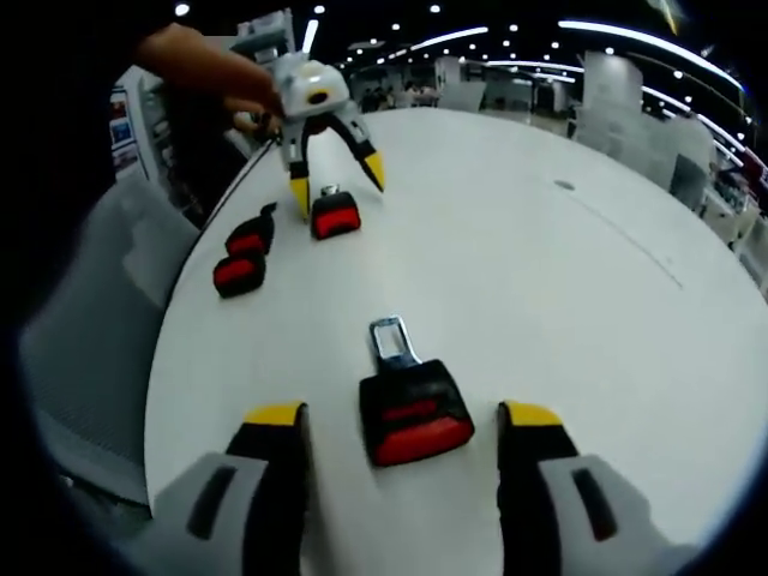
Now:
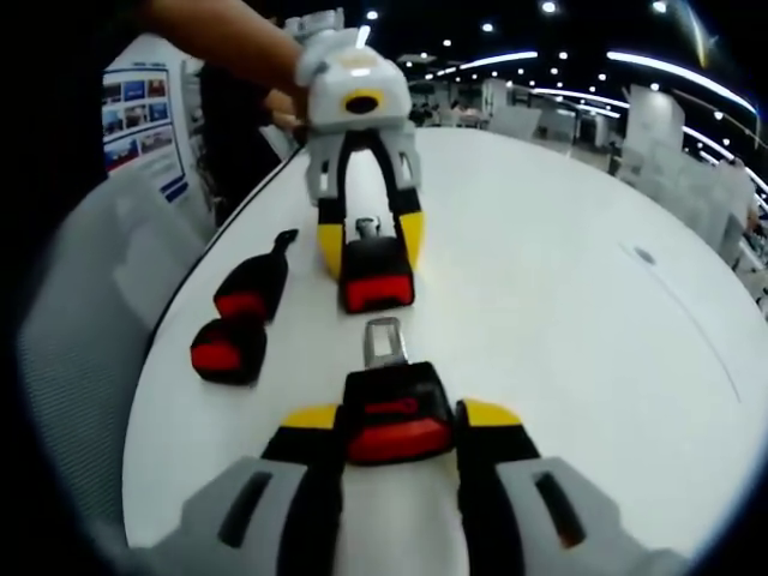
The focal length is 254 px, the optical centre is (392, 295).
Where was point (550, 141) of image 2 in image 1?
[507, 110]
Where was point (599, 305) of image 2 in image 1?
[508, 214]
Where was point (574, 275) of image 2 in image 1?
[487, 199]
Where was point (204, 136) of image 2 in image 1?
[173, 147]
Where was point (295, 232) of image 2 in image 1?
[275, 204]
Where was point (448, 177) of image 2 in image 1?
[393, 150]
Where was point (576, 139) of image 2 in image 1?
[534, 107]
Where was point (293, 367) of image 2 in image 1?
[285, 272]
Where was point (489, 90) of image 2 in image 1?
[441, 68]
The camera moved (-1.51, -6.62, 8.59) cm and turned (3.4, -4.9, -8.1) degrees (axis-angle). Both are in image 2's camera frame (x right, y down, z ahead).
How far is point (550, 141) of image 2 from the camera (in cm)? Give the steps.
In image 1: (507, 110)
Lens distortion: too large to triangulate
Depth by eye ≈ 403.1 cm
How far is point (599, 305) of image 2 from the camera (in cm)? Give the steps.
In image 1: (508, 214)
Lens distortion: too large to triangulate
Depth by eye ≈ 16.9 cm
